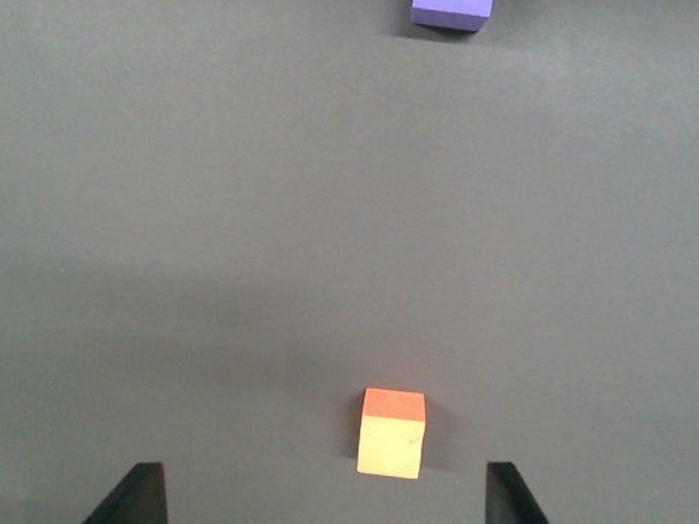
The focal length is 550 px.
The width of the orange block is 2.3 inches.
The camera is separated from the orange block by 20.3 inches.
